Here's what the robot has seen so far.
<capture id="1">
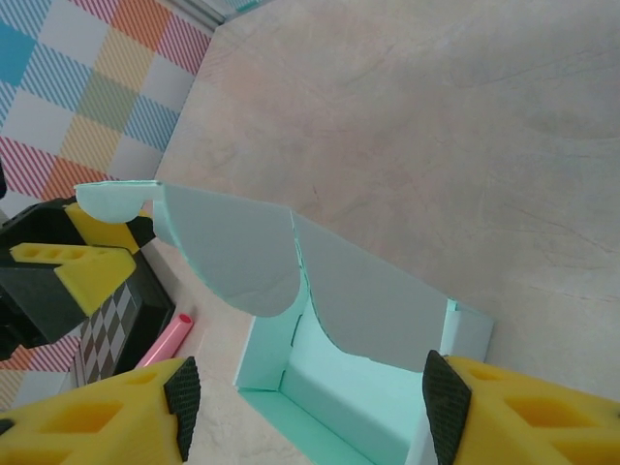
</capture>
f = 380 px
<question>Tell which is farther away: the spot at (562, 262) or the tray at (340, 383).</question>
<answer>Given the spot at (562, 262) and the tray at (340, 383), the farther one from the lens is the tray at (340, 383).</answer>
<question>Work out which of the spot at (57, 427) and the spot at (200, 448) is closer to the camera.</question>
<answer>Of the spot at (57, 427) and the spot at (200, 448), the one in front from the camera's view is the spot at (57, 427).</answer>
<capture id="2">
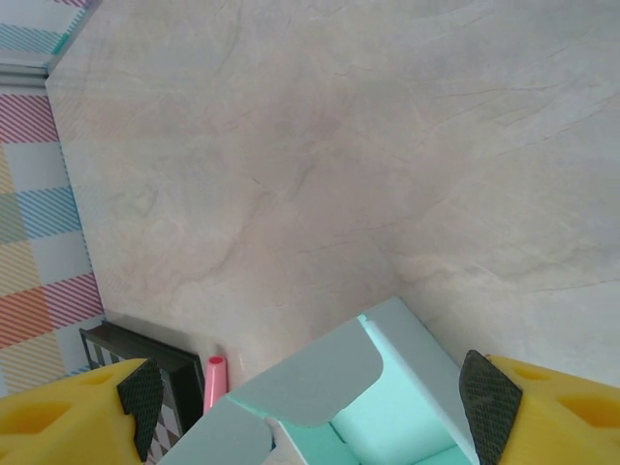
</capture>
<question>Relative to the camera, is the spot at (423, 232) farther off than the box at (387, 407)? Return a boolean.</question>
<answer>false</answer>
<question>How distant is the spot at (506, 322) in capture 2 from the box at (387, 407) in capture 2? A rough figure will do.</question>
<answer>The 3D distance between the box at (387, 407) in capture 2 and the spot at (506, 322) in capture 2 comes to 12 cm.</answer>
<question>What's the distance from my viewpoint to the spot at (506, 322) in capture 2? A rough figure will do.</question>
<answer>The spot at (506, 322) in capture 2 is at a depth of 22 cm.</answer>
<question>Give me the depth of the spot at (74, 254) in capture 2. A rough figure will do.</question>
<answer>The range from the camera to the spot at (74, 254) in capture 2 is 73 cm.</answer>
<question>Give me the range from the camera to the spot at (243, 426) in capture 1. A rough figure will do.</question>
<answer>Along the camera's viewing axis, the spot at (243, 426) in capture 1 is 32 cm out.</answer>
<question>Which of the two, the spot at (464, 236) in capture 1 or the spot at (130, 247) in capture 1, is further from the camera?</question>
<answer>As for the spot at (464, 236) in capture 1 and the spot at (130, 247) in capture 1, the farther away is the spot at (130, 247) in capture 1.</answer>
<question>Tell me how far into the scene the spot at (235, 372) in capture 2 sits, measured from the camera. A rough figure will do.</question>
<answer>Along the camera's viewing axis, the spot at (235, 372) in capture 2 is 43 cm out.</answer>
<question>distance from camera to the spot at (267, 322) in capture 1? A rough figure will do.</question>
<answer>Seen from the camera, the spot at (267, 322) in capture 1 lies at a depth of 29 cm.</answer>
